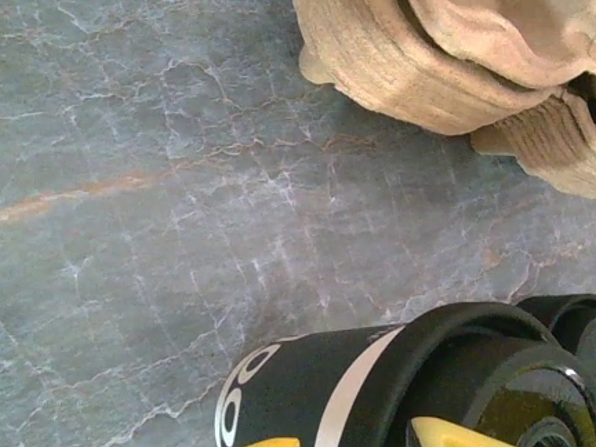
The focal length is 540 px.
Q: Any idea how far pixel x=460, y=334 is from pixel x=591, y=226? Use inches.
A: 10.7
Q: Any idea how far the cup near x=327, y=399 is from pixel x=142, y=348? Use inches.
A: 3.9
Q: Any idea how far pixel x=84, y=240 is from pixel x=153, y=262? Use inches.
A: 1.0
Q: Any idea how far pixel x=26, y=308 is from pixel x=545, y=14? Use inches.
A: 8.6
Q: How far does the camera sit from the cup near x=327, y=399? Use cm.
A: 12.4
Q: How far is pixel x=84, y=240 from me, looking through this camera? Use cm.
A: 19.6
